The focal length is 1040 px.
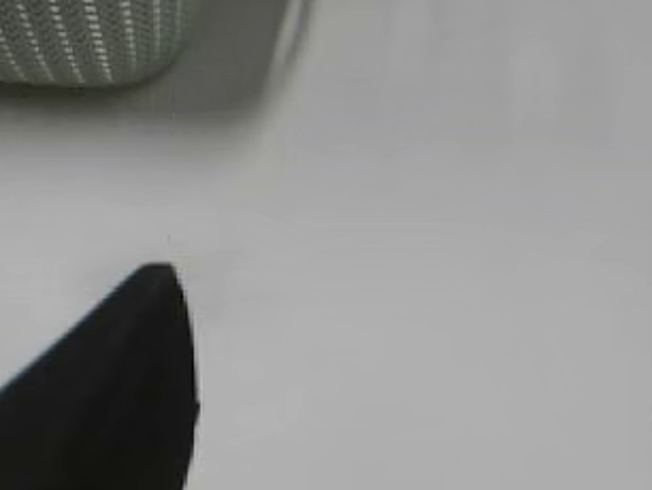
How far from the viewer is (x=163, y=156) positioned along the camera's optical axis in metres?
0.392

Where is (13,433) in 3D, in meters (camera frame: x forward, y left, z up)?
(0.088, 0.024, -0.014)

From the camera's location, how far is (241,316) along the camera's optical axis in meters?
0.354

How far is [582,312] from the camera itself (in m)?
0.349

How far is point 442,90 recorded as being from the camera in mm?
405

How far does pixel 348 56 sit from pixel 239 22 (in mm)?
48

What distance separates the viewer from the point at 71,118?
403 millimetres

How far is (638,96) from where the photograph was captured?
0.400 metres

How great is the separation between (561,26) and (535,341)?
149mm

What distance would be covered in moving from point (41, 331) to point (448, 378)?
0.131 meters

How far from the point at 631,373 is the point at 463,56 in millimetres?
148

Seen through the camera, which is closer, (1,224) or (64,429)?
(64,429)

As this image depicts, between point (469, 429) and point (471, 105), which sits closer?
point (469, 429)

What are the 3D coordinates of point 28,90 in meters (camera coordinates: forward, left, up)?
(0.412, 0.112, 0.060)

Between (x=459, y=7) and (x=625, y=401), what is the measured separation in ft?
0.603

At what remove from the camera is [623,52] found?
414 millimetres

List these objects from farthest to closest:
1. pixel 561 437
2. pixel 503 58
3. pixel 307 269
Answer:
1. pixel 503 58
2. pixel 307 269
3. pixel 561 437

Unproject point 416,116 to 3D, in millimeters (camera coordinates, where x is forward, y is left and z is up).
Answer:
(398, -34, 49)

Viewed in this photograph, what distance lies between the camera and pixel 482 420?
330 mm

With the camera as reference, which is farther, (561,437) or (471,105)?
(471,105)

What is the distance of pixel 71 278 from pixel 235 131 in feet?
0.262

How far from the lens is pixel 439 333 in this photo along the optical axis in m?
0.347

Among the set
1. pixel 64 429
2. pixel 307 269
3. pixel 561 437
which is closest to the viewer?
pixel 64 429
